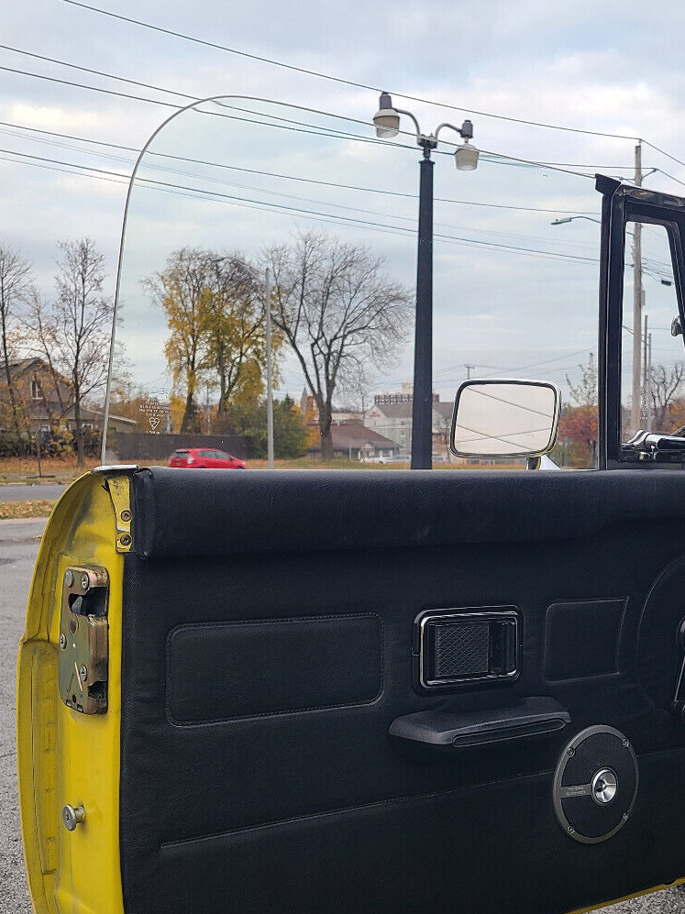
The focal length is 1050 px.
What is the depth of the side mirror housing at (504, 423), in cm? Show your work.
Endpoints: (452, 418), (559, 418)
Real size ≈ 22.6 cm
Size in the image = 559 - 452 = 107 px
Distance = focal length * real size / size in the image = 1050 * 22.6 / 107 = 221.8 cm
